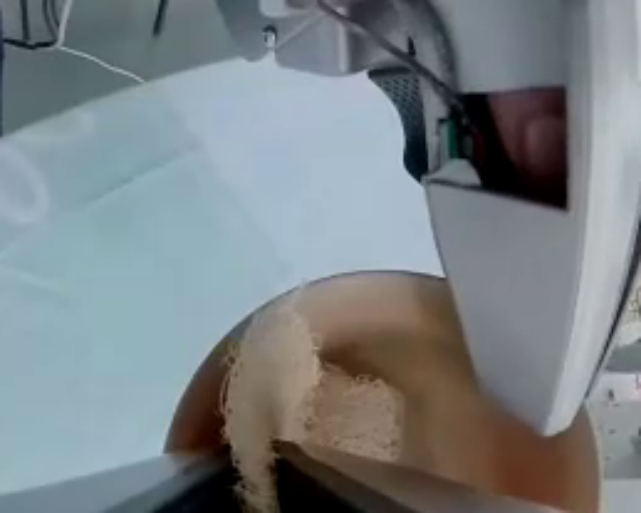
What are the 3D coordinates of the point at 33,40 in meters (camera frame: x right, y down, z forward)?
(-0.995, -0.786, 0.977)

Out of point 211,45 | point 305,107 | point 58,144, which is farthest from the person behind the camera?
point 211,45

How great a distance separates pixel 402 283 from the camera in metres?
0.157

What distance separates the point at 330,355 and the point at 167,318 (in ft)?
0.468

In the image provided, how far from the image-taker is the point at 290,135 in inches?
15.16

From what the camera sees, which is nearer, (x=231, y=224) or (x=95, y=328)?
(x=95, y=328)

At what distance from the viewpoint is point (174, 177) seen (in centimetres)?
29.3

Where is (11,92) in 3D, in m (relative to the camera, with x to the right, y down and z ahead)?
(-0.971, -0.537, 0.888)

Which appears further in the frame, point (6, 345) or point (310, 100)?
point (310, 100)

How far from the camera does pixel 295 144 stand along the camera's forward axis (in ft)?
1.257

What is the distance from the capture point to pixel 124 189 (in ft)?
0.872

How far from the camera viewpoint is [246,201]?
1.065 ft

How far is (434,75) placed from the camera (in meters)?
0.069

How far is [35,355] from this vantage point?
20.4cm

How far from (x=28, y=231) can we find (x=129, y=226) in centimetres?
7.7

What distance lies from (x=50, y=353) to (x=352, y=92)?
1.493 ft

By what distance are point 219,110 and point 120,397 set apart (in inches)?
10.85

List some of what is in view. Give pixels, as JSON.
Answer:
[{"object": "beige mesh scrubber", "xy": [271, 412]}, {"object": "bowl", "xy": [451, 365]}]
